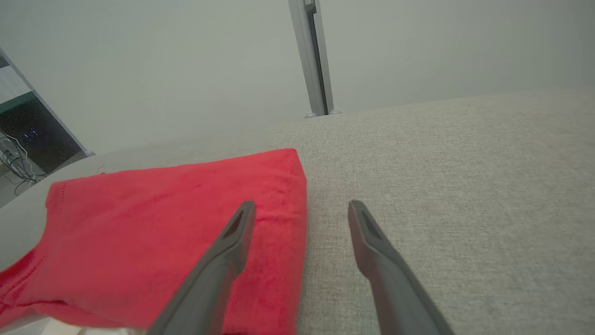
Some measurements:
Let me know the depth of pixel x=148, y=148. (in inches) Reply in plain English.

Pixel x=148, y=148 is at a depth of 15.6in.

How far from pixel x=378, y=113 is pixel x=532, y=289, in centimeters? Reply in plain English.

Pixel x=532, y=289 and pixel x=378, y=113 are 24.7cm apart.

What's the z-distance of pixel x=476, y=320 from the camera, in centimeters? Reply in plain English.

The range from the camera to pixel x=476, y=320 is 10.0cm.

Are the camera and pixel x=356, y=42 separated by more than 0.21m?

yes

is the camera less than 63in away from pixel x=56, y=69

yes

